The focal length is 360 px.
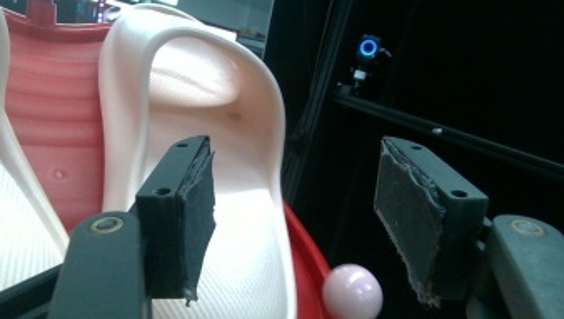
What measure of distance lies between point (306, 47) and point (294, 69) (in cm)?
9.6

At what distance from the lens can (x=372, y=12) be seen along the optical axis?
1312mm

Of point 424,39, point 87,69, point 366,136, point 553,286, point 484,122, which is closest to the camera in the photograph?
point 553,286

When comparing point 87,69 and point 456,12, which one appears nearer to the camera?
point 87,69

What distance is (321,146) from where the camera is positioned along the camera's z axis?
1515 millimetres

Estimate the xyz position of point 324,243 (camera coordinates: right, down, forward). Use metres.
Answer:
(0.185, 0.365, 1.574)

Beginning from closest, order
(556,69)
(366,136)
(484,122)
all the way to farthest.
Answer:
(556,69) → (484,122) → (366,136)

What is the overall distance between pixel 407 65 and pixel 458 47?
0.160 metres

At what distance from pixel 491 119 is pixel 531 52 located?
195 mm

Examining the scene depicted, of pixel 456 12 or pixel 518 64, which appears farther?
pixel 456 12

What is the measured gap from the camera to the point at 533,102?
998 mm

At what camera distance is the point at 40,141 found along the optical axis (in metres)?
0.198

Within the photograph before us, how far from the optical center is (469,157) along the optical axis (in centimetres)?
111.5

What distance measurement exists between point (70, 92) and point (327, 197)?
137.1 centimetres

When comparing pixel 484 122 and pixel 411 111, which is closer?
pixel 484 122

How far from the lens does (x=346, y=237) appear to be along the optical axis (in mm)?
1482

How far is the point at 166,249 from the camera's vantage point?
81 millimetres

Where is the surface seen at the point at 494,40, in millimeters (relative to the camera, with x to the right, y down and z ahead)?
(604, -336, 1054)

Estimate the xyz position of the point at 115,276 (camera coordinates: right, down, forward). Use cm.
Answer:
(-2.8, 2.0, 6.0)

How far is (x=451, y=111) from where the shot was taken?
3.752 ft

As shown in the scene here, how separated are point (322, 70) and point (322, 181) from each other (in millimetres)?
450

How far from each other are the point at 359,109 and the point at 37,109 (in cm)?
125.4

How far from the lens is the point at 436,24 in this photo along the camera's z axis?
1162 millimetres
